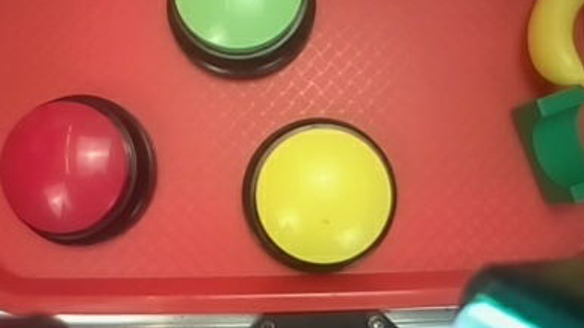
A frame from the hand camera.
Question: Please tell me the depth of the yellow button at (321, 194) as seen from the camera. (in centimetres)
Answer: The depth is 25.5 cm.

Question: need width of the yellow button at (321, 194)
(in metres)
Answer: About 0.079 m across.

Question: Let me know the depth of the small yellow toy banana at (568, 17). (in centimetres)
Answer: Roughly 27.7 cm from the viewpoint.

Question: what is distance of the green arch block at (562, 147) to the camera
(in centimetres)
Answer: The depth is 28.1 cm.

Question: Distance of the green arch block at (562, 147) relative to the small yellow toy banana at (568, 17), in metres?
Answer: It comes to 0.075 m.

